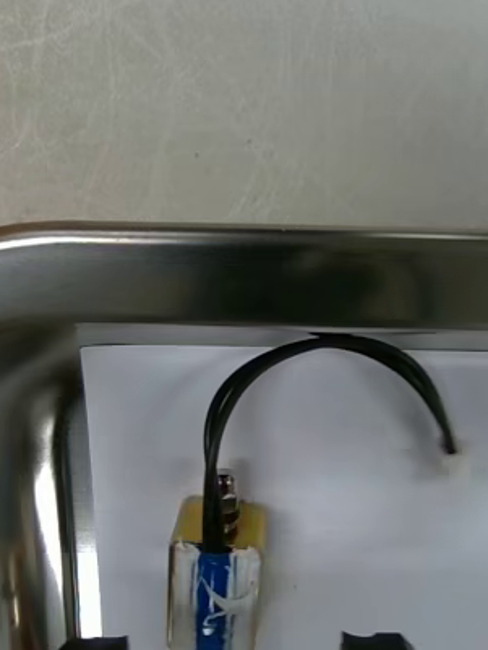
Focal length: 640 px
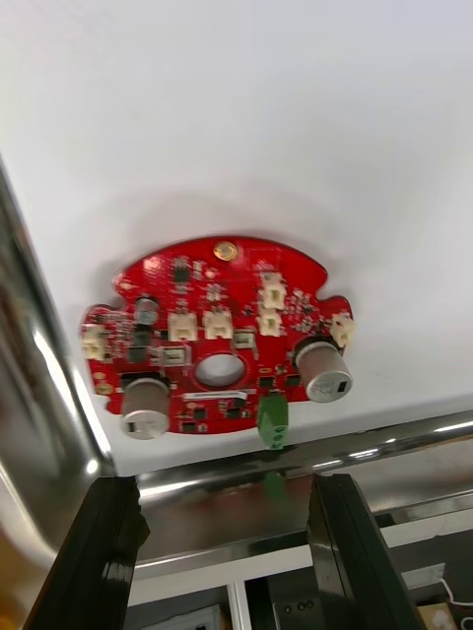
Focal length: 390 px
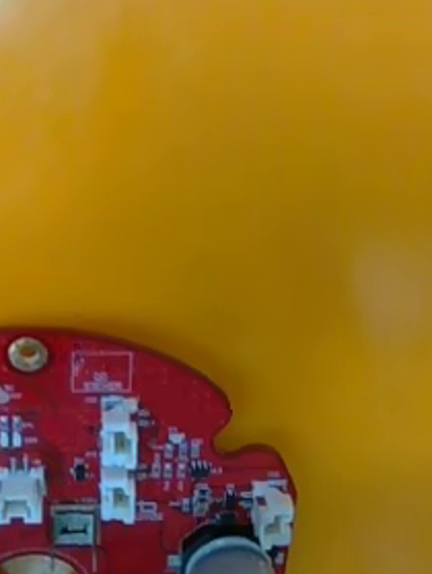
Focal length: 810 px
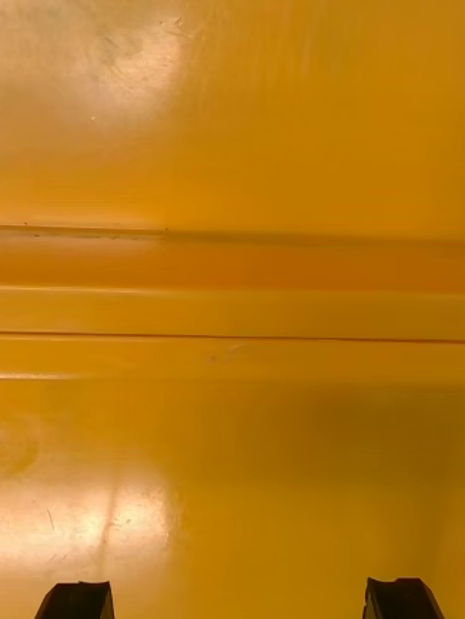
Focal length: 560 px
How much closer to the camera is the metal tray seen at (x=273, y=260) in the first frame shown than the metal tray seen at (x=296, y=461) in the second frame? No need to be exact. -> 96 mm
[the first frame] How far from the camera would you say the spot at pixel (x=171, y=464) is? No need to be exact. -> 113 mm
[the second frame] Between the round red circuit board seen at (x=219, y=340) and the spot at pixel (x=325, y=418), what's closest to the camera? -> The round red circuit board seen at (x=219, y=340)
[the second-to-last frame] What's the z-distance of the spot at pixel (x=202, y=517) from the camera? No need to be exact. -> 143 mm
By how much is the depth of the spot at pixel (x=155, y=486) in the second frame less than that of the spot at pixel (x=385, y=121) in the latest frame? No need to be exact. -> 50 mm
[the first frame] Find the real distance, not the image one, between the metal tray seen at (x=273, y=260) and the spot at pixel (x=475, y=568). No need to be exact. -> 83 mm
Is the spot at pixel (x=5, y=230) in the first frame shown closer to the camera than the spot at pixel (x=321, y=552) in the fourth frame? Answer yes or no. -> Yes
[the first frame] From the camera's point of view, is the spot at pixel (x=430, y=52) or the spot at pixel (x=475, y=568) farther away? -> The spot at pixel (x=475, y=568)
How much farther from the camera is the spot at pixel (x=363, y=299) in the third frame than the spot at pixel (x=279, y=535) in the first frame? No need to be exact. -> 29 mm
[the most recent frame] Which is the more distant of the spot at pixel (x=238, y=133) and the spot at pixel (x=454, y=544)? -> The spot at pixel (x=454, y=544)
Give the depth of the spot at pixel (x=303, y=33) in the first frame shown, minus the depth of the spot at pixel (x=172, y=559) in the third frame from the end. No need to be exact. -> -50 mm
